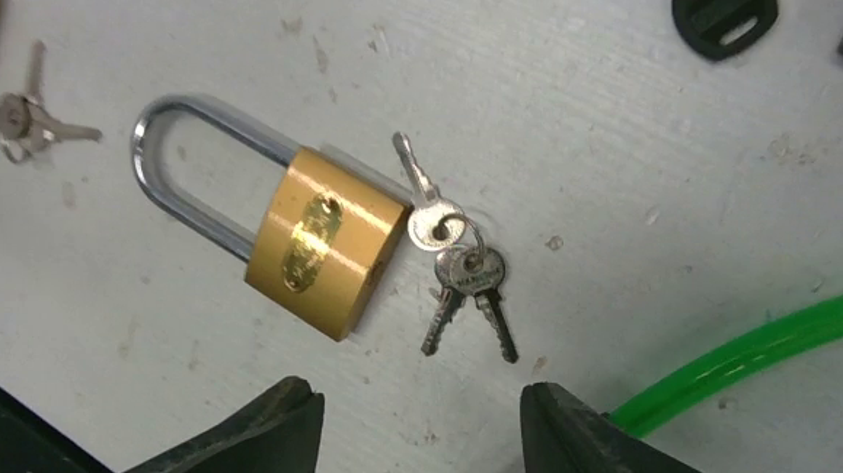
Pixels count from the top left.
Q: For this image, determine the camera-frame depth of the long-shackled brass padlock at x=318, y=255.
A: About 8.8 inches.
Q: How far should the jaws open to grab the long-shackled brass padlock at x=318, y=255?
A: It's about 1.9 inches across.
